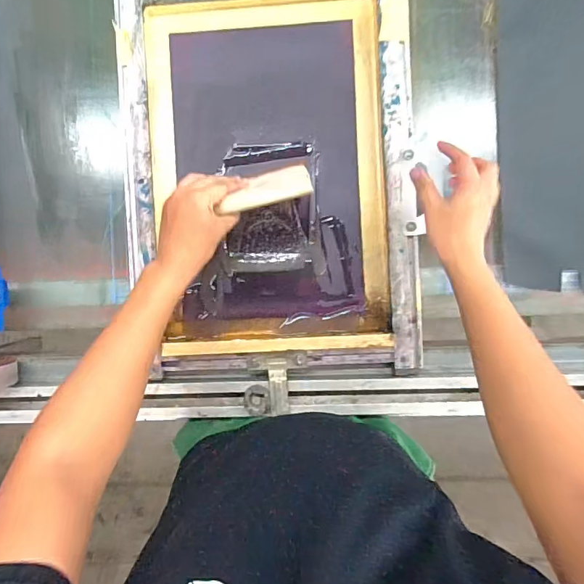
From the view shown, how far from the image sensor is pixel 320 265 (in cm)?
63.3

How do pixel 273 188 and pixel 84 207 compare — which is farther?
pixel 84 207

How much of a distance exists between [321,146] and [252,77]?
143mm

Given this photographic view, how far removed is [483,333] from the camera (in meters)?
0.456

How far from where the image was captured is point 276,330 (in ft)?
2.091

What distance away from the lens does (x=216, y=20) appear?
0.585 metres

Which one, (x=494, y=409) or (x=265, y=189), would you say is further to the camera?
(x=265, y=189)

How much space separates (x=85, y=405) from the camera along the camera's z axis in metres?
0.374

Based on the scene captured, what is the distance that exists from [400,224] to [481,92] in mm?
212

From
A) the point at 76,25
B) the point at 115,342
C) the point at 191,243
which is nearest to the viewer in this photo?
the point at 115,342

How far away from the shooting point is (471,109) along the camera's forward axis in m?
0.619

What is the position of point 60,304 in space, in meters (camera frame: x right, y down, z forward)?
(-0.350, 0.018, 0.630)

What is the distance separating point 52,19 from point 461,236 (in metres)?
0.615

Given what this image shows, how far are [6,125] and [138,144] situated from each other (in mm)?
196

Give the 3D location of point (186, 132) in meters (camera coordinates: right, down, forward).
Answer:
(-0.153, -0.230, 0.608)

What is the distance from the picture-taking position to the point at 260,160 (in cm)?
60.9

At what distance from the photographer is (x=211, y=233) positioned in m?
0.493

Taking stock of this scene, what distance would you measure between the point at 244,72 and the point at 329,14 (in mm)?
137

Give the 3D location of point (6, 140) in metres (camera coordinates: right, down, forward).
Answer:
(-0.410, -0.219, 0.581)

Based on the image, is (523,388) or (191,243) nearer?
(523,388)

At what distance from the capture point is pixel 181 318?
622 millimetres

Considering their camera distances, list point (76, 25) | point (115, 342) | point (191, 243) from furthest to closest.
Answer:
1. point (76, 25)
2. point (191, 243)
3. point (115, 342)

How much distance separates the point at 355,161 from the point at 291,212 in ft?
0.383
